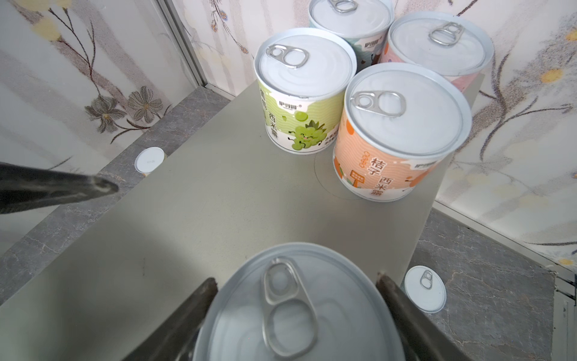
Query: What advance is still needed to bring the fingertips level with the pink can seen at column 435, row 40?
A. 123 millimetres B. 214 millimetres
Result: A
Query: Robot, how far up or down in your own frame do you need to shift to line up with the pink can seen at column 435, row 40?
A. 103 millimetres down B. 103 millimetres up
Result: B
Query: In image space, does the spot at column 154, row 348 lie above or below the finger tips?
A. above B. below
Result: B
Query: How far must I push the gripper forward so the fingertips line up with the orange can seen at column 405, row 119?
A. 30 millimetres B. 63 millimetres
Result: B
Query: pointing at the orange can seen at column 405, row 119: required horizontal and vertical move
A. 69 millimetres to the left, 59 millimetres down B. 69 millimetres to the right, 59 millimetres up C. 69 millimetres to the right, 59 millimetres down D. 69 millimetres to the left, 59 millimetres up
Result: B
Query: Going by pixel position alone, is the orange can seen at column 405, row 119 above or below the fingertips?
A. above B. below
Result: A
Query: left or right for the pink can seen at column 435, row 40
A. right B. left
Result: A
